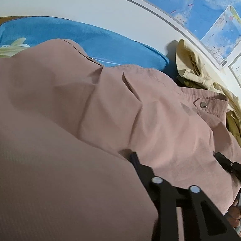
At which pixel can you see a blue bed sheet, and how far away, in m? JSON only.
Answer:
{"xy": [70, 34], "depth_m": 0.226}

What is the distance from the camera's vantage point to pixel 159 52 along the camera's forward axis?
29.3cm

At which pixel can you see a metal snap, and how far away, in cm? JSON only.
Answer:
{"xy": [204, 105], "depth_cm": 24.0}

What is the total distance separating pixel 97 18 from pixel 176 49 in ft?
0.69

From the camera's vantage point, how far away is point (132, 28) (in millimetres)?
246

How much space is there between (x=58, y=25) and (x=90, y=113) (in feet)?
0.81

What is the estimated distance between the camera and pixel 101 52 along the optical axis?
266 millimetres

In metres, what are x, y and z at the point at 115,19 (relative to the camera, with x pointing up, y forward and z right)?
(0.228, 0.224, -0.006)

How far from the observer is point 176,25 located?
23.1 centimetres

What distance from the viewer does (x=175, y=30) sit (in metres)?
0.24

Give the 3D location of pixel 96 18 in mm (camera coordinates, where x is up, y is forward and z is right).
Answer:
(228, 219, -48)

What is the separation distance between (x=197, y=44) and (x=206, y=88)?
5.25 inches

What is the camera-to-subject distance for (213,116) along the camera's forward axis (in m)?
0.21

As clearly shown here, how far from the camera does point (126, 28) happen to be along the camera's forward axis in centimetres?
24.4

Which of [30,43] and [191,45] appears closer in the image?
[30,43]

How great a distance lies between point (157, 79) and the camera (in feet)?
0.62

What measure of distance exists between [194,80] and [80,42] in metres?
0.28

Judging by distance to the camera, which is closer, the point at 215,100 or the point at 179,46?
the point at 215,100

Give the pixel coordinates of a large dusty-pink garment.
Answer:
(143, 114)
